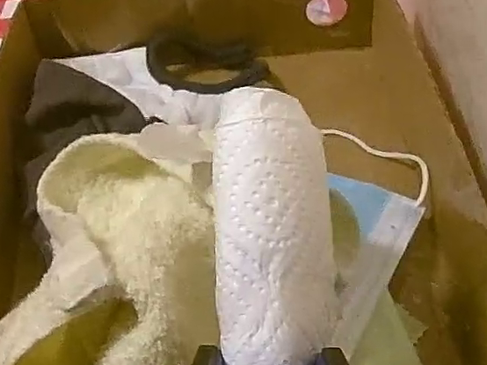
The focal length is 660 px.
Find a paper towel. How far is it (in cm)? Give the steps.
Position in the image: (274, 266)
Edge pixels: (218, 320), (337, 310)
Span in the image = √((337 − 218)² + (320 − 310)²) = 119 px
Actual span ≈ 2.6 cm
Distance from the camera = focal length × actual span ÷ span in the image = 660 × 2.6 ÷ 119 = 14.4 cm
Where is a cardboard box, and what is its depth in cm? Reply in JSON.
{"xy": [362, 79], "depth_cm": 38.1}
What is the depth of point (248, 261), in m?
0.137
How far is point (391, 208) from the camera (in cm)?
27.3
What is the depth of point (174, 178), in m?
0.219
